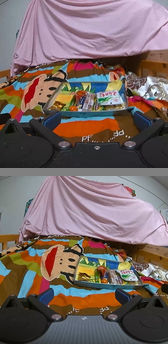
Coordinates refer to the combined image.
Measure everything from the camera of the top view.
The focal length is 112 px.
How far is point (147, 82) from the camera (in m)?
0.482
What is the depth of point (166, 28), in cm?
60.4
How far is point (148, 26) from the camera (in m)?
0.645
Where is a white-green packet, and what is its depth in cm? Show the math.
Position in the image: (109, 97)
Edges: (97, 99), (121, 97)
Size in the image = √((121 - 97)² + (99 - 97)²) = 24 px
True size ≈ 9.9 cm
Distance = focal length × true size / size in the image = 112 × 9.9 / 24 = 46.2 cm
